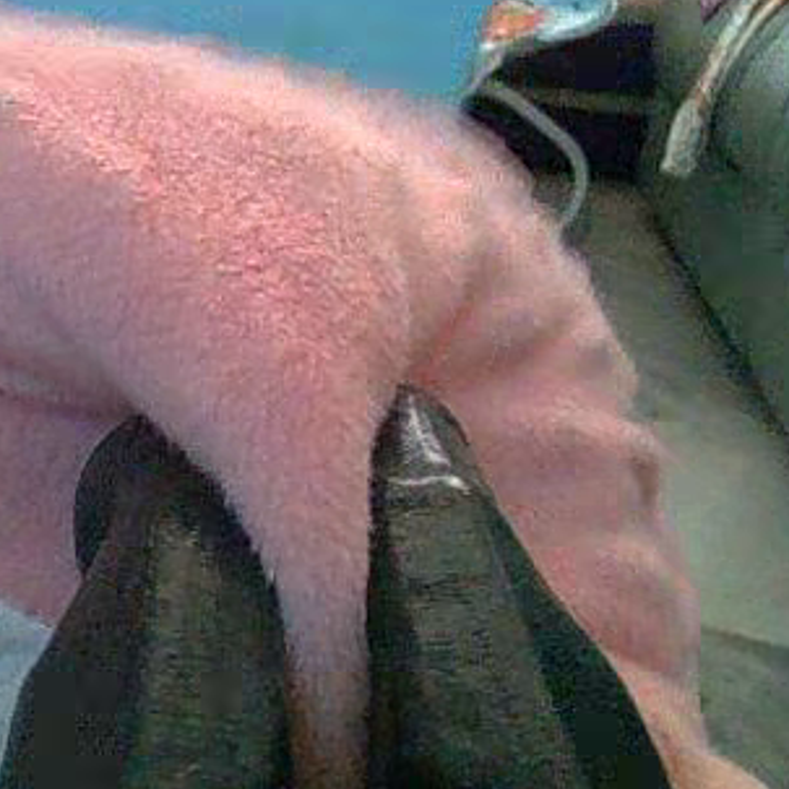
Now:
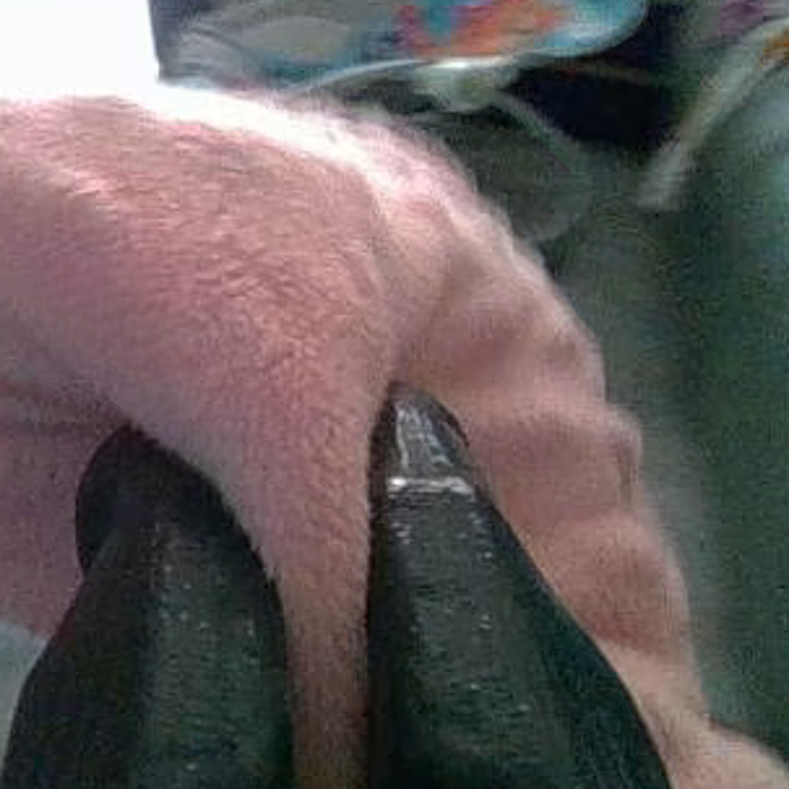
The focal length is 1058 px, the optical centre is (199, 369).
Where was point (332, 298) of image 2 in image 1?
moved
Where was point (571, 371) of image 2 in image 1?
moved
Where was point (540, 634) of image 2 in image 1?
on the gripper
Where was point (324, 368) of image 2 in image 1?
moved
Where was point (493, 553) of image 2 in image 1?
on the gripper
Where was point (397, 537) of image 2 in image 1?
on the gripper
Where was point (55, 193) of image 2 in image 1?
moved
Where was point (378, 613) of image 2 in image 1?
on the gripper
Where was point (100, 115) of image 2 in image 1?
moved
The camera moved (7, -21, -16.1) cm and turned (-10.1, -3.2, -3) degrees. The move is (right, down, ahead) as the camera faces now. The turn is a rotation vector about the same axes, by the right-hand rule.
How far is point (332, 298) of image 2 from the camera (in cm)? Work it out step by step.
Same point in image 1: it moved, so can't triangulate
Depth ≈ 7.7 cm
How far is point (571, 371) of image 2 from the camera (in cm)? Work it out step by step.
Same point in image 1: it moved, so can't triangulate
Depth ≈ 13.2 cm
